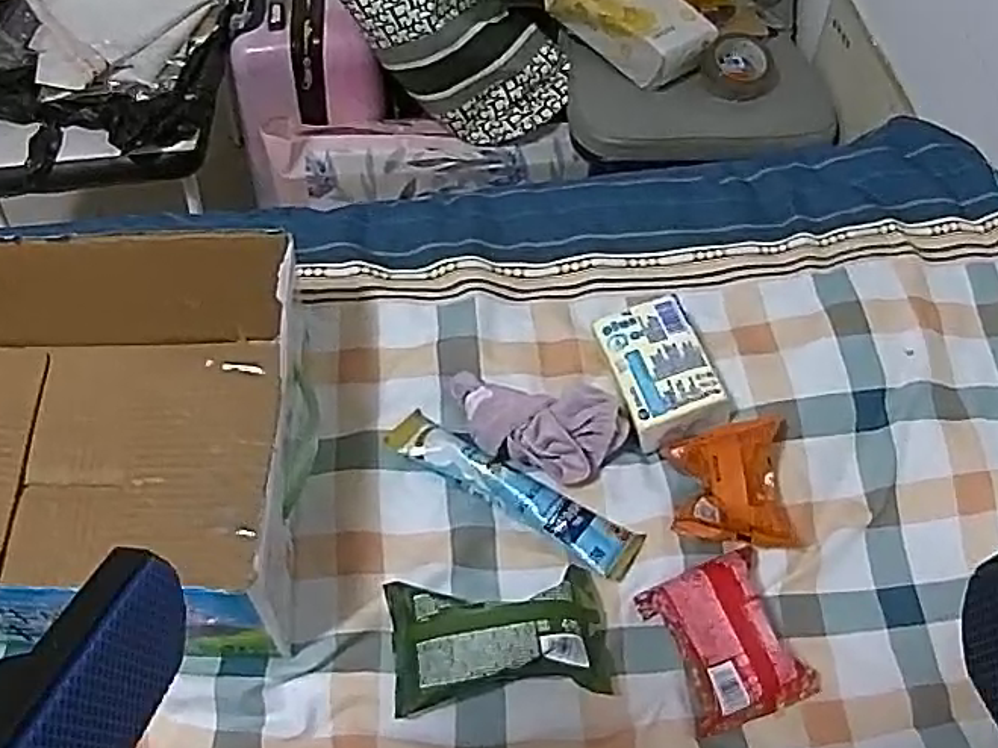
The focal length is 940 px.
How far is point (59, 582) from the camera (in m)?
0.506
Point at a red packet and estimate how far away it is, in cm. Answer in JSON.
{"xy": [735, 657], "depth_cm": 50.3}
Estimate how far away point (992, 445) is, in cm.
62.3
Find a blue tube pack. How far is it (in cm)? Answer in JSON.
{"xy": [592, 541], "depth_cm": 56.0}
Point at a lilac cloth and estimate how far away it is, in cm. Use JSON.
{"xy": [567, 438], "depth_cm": 58.6}
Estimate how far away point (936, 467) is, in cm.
61.3
